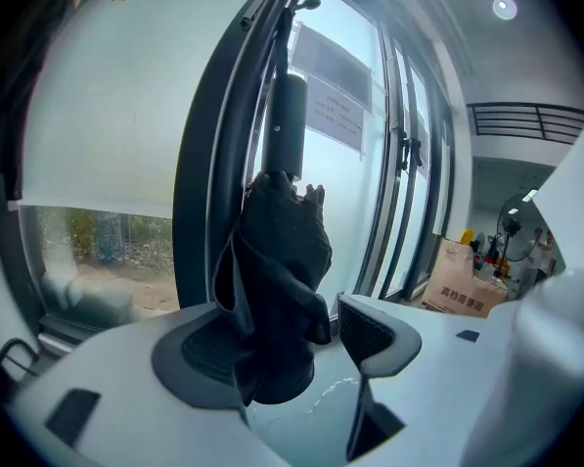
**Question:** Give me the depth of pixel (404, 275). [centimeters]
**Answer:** 109.8 cm

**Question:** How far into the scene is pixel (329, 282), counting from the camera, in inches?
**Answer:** 24.8 in

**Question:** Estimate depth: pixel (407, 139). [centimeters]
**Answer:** 58.1 cm

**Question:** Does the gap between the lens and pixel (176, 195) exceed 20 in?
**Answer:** no

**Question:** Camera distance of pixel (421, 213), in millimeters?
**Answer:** 956 mm

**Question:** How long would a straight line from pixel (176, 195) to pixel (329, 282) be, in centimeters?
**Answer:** 62.5 cm

